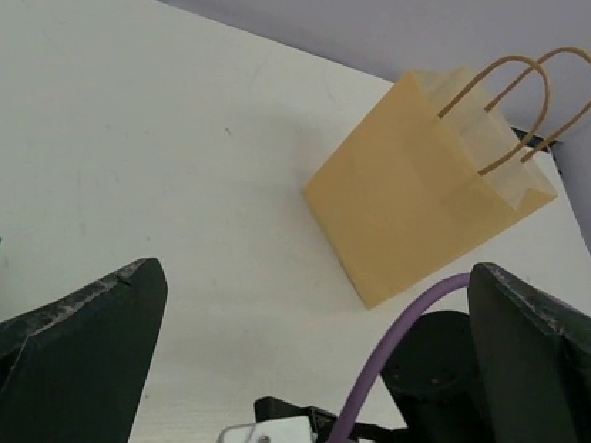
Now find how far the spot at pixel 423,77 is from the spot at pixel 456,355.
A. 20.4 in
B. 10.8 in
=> B.
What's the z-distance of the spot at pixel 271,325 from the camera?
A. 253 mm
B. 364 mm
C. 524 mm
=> C.
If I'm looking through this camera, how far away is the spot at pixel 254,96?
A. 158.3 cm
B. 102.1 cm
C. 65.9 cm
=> C.
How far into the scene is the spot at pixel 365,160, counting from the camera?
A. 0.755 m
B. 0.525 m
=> B.
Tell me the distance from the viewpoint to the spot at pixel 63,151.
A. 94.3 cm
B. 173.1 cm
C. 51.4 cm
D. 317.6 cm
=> C.
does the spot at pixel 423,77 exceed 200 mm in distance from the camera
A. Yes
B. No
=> A.
